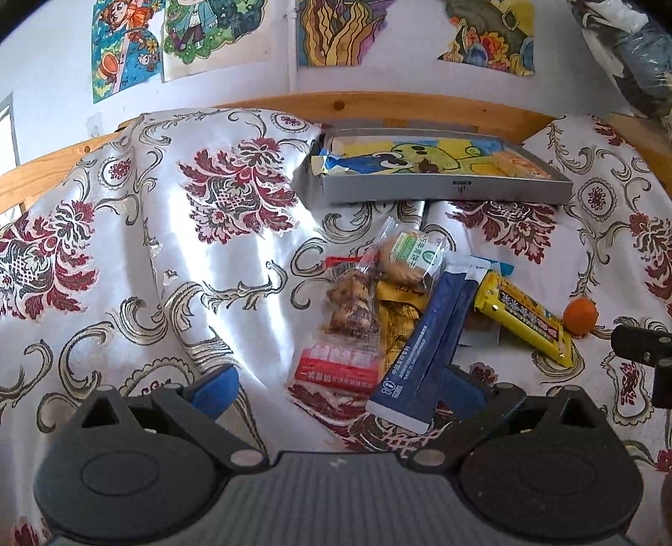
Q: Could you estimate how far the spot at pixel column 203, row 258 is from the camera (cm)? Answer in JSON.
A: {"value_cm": 26.9}
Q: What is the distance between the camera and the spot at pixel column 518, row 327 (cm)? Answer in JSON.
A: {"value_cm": 22.0}
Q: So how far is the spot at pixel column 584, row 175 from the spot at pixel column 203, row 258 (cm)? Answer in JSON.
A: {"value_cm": 53.7}
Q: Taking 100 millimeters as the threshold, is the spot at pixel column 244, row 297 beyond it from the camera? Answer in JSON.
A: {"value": true}
